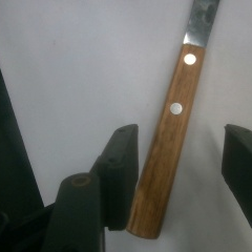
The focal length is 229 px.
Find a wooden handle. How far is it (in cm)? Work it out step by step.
Pixel: (169, 142)
Opposite edges: (140, 237), (193, 45)
Span in the image = √((193 − 140)² + (237 − 45)²) = 199 px
True span ≈ 9.9 cm
Distance = focal length × true span ÷ span in the image = 229 × 9.9 ÷ 199 = 11.4 cm
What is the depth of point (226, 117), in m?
0.122
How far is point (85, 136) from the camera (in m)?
0.125
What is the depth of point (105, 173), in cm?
6.8
